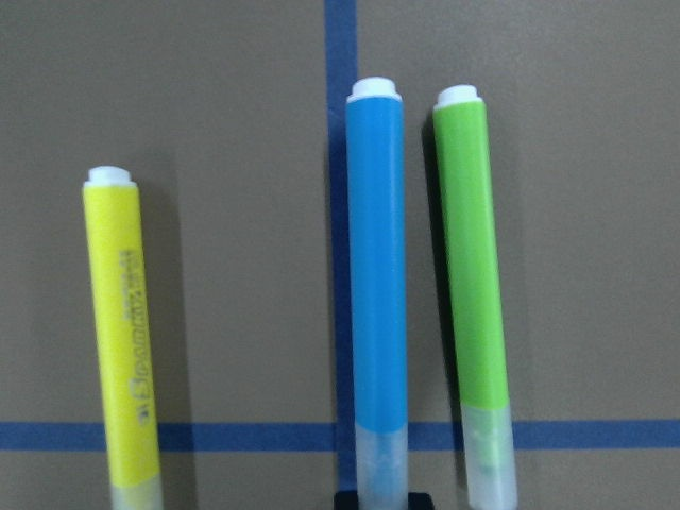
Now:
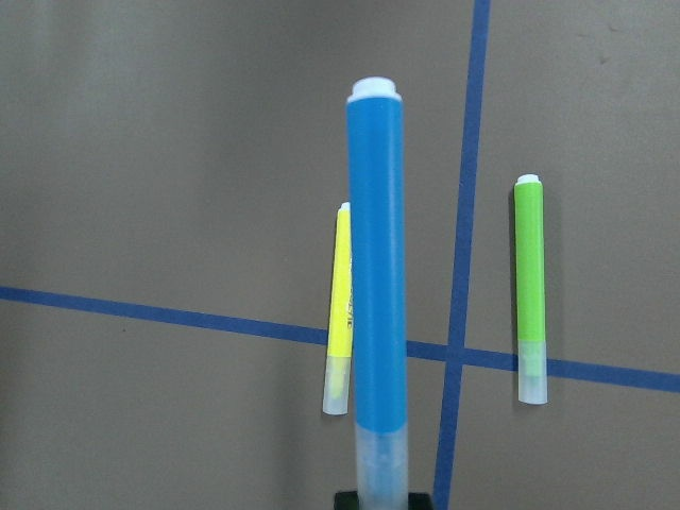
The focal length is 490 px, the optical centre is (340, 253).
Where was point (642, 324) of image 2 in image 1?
[659, 342]
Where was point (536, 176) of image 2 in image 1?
[473, 90]
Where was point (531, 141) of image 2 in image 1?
[456, 18]
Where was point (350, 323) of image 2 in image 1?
[145, 414]
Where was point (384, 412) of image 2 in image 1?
moved
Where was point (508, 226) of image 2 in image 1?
[425, 190]
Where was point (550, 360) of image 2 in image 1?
[516, 426]
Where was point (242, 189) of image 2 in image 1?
out of view
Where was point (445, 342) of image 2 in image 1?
[332, 418]
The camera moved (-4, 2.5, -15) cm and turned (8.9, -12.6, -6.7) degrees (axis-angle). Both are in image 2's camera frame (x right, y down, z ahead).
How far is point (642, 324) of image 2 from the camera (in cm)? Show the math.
Match in image 1: (659, 342)
Lens distortion: small
With the camera's turn undone = (659, 342) rotated by (-8.9, 12.6, 6.7) degrees = (844, 506)
Disparity in x = 844 - 642 = 202 px
Pixels from centre = 844 - 340 = 504 px
Depth = (focal length * move right - pixels from centre * move ahead) / disparity = (490 * (-4) - 504 * (-15)) / 202 = (-1960 - (-7560)) / 202 = 5600 / 202 = 27.7 cm
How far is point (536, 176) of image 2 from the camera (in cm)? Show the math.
Match in image 1: (473, 90)
Lens distortion: small
With the camera's turn undone = (473, 90) rotated by (-8.9, 12.6, 6.7) degrees = (606, 184)
Disparity in x = 606 - 536 = 70 px
Pixels from centre = 606 - 340 = 266 px
Depth = (focal length * move right - pixels from centre * move ahead) / disparity = (490 * (-4) - 266 * (-15)) / 70 = (-1960 - (-3990)) / 70 = 2030 / 70 = 29.0 cm
